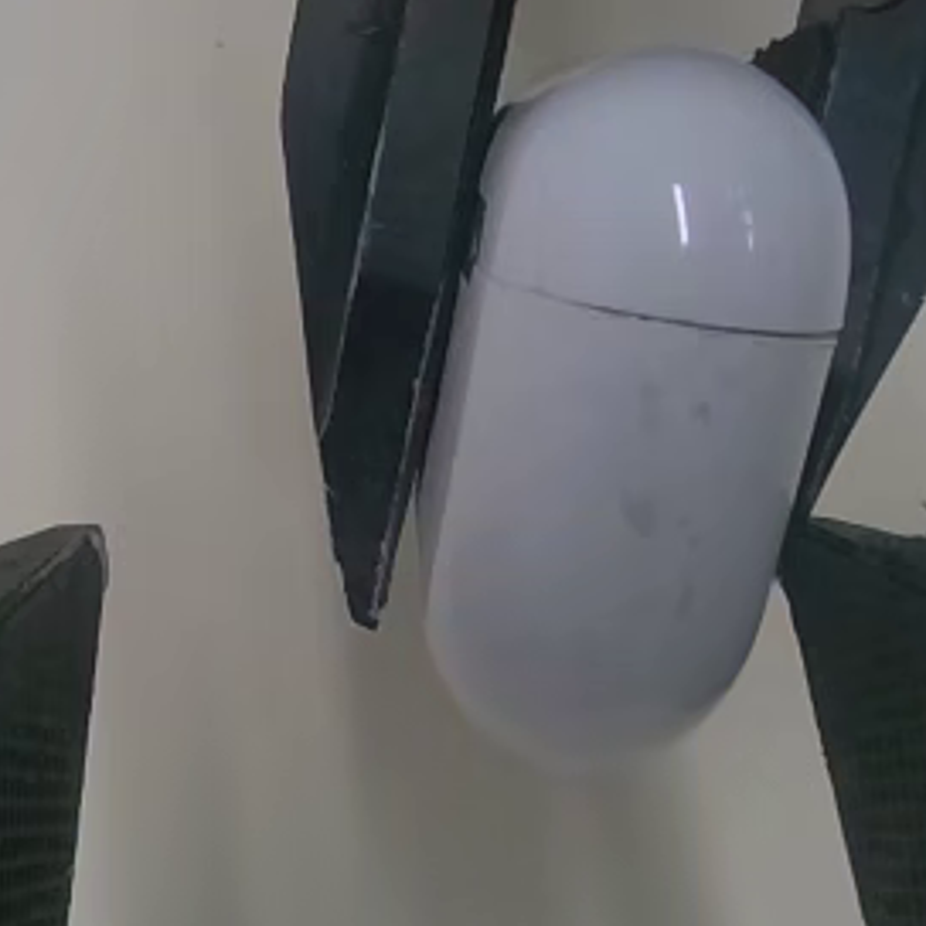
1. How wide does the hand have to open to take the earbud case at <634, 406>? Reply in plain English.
Just about 2.5 centimetres.
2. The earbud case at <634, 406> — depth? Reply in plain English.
Roughly 8.3 centimetres from the viewpoint.
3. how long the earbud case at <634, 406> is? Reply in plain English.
I'd put the earbud case at <634, 406> at 4.8 centimetres.
